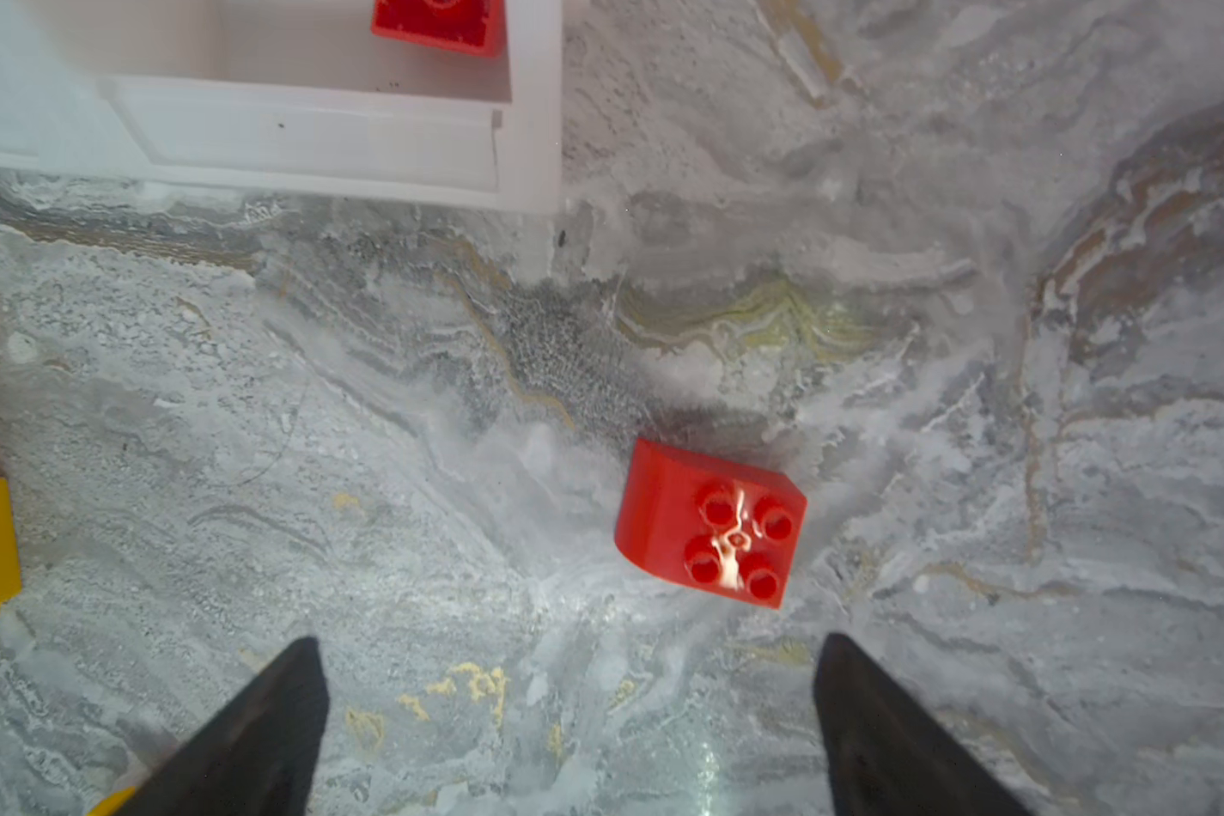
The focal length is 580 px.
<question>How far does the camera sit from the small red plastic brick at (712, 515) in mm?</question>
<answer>Somewhere near 160 mm.</answer>
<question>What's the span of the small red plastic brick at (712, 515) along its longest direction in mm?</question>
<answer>49 mm end to end.</answer>
